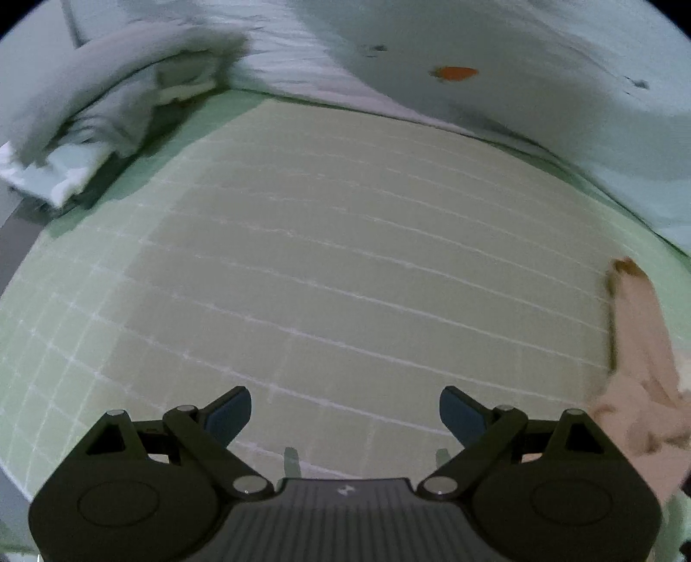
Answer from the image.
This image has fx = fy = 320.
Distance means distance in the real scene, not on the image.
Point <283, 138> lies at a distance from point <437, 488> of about 0.429 metres.
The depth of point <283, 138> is 0.385 metres.
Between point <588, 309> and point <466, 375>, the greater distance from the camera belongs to point <588, 309>.
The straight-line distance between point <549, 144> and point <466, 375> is 0.411 metres.
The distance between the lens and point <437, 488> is 0.055 metres.
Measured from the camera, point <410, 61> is 0.357 metres away.
